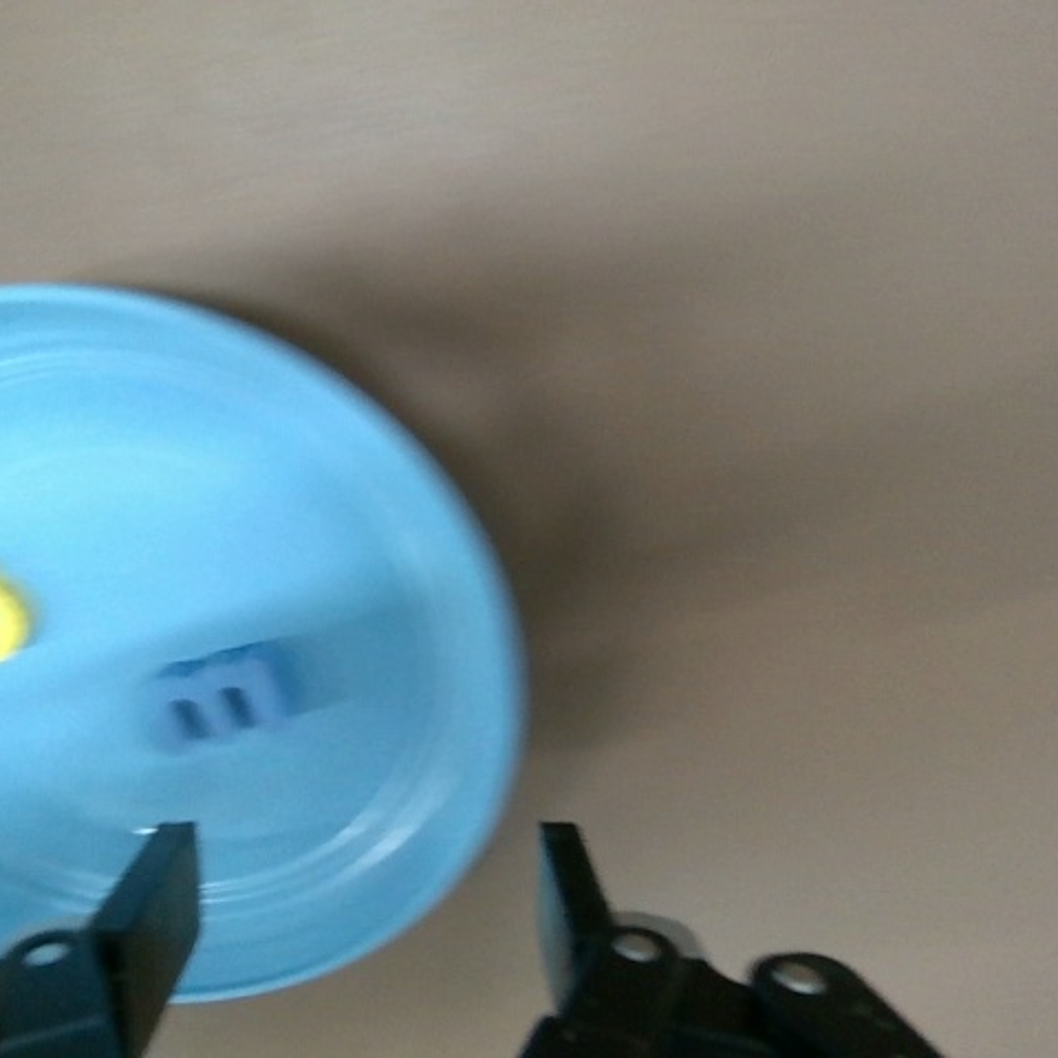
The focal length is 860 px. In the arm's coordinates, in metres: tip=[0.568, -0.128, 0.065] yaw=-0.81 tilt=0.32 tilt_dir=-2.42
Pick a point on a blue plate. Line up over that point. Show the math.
Blue plate: pixel (78, 567)
Spot straight below the gripper: (383, 681)
Offset right in the image ≈ -0.076 m
Offset up in the image ≈ 0.032 m
Image right, in the arm's axes = (cos(yaw), sin(yaw)) = (cos(-0.81), sin(-0.81)) = (0.689, -0.724)
Image up, in the arm's axes = (-sin(yaw), cos(yaw)) = (0.724, 0.689)
Move = offset right · image right + offset up · image up = -0.076 · (0.689, -0.724) + 0.032 · (0.724, 0.689) = (-0.029, 0.077) m
New position = tip + move = (0.568, -0.128) + (-0.029, 0.077) = (0.539, -0.051) m
Length of the move = √((-0.029)² + 0.077²) = 0.082 m
Already lined up (within 0.02 m)? 0.082 ≥ 0.02, so no
